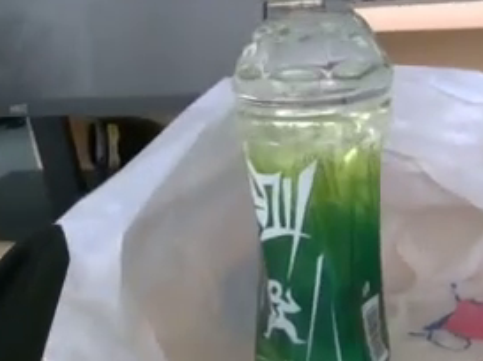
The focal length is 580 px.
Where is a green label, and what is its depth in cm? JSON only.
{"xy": [321, 321], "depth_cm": 27.2}
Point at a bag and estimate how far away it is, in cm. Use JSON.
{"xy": [137, 328], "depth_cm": 25.7}
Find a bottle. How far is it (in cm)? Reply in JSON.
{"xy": [314, 76], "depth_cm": 22.2}
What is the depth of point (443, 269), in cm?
39.1
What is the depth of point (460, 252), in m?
0.386
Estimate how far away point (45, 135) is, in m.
0.634
